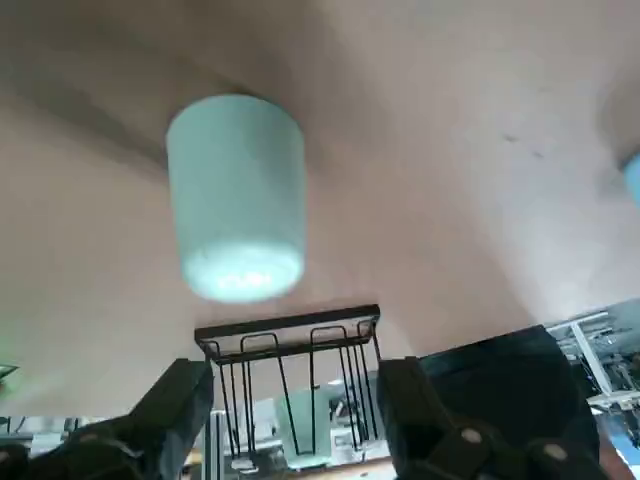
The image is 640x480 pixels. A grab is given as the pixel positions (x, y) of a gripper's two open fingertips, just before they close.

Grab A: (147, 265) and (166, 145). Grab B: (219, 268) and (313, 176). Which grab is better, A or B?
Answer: B

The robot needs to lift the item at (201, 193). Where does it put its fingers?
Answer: [[149, 225], [328, 217]]

